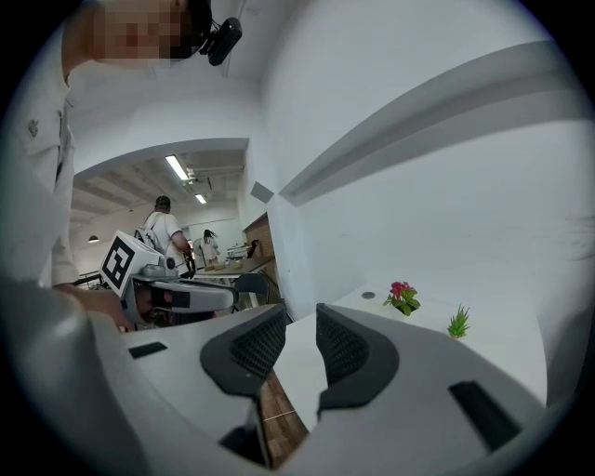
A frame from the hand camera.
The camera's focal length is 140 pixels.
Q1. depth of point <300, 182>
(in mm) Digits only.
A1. 1046

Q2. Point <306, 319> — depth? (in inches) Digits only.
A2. 21.8

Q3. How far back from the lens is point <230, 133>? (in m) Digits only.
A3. 1.106

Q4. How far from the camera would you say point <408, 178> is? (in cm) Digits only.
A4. 44.1

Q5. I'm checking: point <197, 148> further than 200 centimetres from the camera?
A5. no

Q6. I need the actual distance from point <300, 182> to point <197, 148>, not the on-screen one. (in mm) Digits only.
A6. 1182

